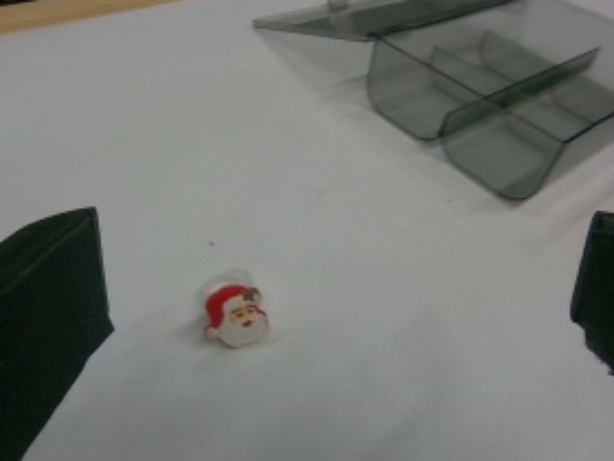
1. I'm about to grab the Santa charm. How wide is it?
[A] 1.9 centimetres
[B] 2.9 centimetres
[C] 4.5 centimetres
A
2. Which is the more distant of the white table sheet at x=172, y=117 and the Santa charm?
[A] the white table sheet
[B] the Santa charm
A
